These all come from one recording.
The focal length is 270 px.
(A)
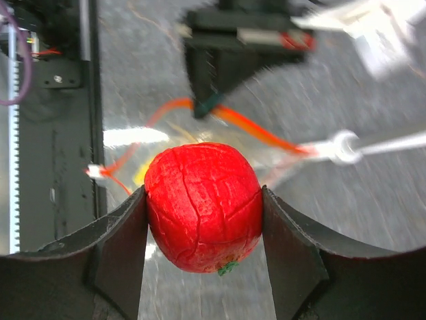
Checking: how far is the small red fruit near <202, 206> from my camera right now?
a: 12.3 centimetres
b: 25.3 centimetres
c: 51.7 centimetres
a
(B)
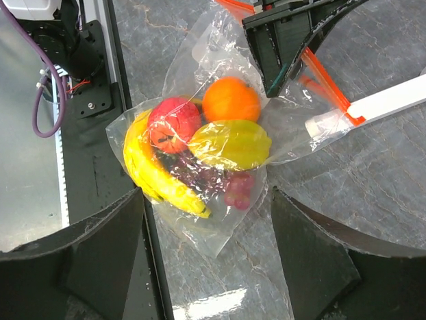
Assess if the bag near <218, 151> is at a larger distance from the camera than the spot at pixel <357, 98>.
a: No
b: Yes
a
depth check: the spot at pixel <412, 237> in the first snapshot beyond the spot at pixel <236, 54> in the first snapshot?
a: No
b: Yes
b
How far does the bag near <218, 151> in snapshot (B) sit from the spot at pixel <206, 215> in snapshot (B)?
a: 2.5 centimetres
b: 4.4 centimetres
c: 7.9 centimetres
c
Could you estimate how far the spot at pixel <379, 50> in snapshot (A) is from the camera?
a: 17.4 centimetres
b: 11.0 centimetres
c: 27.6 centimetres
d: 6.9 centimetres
a
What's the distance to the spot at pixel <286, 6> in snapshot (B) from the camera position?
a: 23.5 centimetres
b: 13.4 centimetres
a
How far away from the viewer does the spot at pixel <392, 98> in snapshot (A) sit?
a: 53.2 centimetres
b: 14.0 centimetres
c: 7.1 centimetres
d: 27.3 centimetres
a
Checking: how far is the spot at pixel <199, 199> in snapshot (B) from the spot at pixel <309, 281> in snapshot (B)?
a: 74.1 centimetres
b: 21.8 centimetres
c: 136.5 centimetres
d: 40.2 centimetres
b
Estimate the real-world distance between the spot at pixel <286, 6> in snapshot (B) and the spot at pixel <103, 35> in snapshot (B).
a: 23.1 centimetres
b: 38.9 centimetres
b
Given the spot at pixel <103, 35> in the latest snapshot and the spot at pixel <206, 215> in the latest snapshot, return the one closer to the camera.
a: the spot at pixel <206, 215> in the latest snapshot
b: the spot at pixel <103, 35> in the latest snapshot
a
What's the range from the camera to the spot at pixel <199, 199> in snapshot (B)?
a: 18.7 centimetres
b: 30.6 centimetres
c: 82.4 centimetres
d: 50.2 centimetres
b
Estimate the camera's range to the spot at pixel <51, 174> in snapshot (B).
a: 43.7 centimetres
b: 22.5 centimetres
a
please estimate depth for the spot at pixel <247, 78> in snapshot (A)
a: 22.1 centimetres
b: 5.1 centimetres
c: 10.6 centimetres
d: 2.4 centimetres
a
